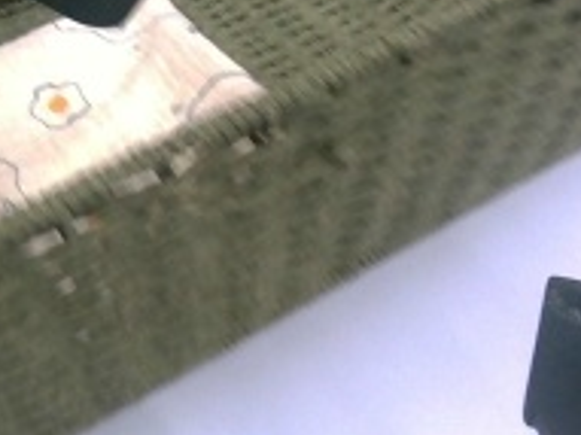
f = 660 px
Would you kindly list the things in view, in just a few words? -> Woven basket, patterned cloth, white surface, dark gripper fingers
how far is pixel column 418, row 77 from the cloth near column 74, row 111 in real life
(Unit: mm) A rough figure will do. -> 168
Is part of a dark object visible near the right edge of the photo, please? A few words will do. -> Yes, at the lower right.
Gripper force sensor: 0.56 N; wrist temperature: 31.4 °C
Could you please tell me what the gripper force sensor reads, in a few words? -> It reads 0.56 N.
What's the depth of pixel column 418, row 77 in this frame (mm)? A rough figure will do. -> 196
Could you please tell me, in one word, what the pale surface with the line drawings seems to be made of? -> Fabric
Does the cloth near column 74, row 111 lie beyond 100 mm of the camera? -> Yes.
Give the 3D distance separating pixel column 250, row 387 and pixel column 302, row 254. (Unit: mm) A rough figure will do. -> 54
